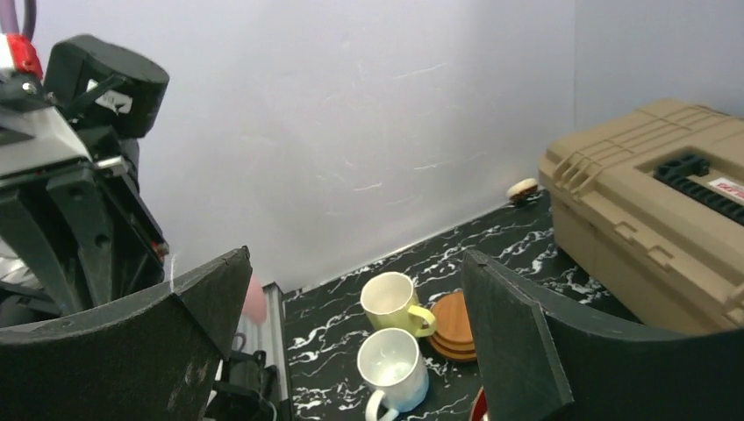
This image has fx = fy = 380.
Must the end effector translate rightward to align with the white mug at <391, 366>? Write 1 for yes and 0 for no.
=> 1
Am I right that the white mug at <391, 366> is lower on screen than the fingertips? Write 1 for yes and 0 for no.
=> 1
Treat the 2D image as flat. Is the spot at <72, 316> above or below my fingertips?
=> below
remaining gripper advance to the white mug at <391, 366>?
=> 0.097 meters
